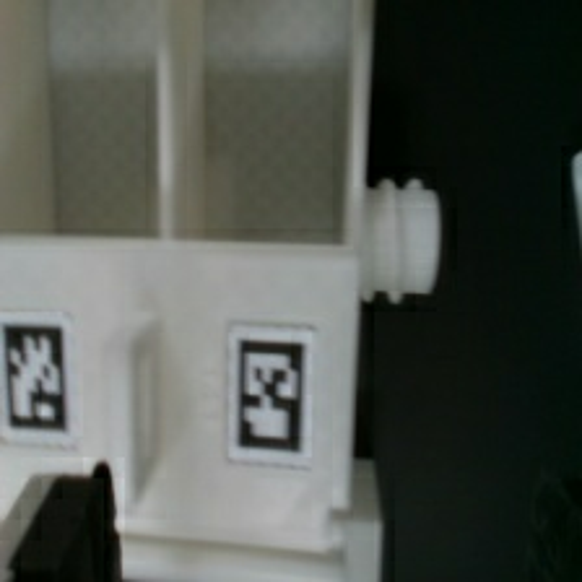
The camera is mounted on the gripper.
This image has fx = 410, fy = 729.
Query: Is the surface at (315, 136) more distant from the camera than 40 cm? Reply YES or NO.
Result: NO
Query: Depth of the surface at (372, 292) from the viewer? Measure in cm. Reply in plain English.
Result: The surface at (372, 292) sits about 14.1 cm away.
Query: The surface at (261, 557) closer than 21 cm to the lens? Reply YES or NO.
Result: YES
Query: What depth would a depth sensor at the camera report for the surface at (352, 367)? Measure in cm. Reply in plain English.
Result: It's roughly 12.1 cm from the lens.
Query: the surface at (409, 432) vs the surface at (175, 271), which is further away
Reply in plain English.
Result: The surface at (409, 432) is the farther one.
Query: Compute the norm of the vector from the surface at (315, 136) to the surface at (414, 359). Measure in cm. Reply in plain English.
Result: approx 6.9 cm
